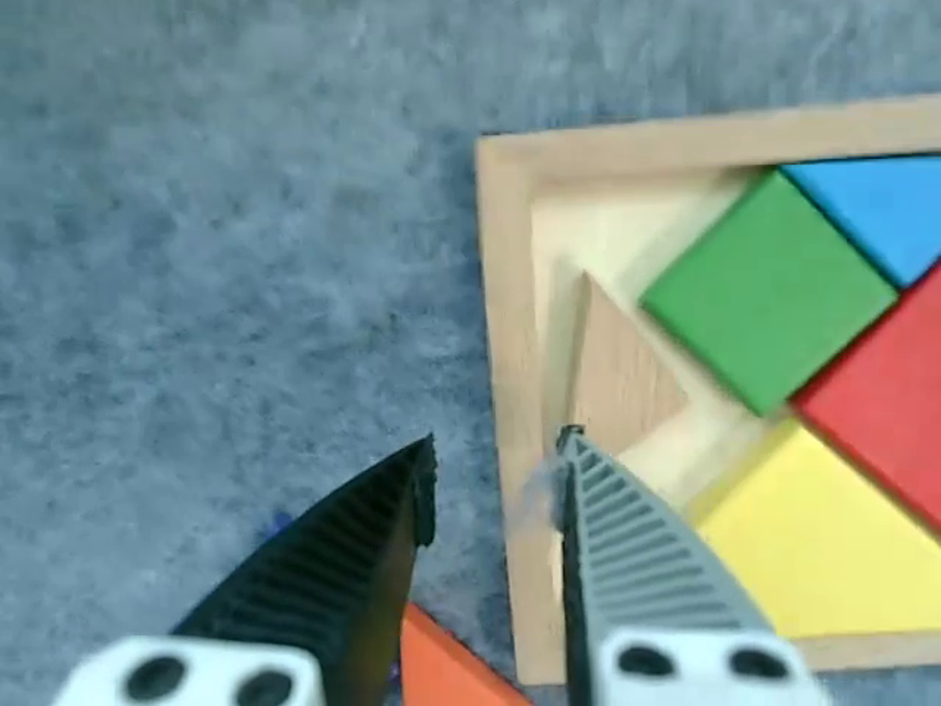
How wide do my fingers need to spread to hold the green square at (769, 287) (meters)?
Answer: 0.034 meters
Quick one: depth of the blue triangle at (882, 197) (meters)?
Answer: 0.127 meters
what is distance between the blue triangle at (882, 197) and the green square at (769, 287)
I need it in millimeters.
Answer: 26 millimeters
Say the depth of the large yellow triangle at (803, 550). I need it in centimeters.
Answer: 14.0 centimeters
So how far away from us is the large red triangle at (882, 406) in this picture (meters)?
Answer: 0.133 meters
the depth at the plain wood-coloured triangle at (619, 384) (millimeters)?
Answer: 143 millimeters
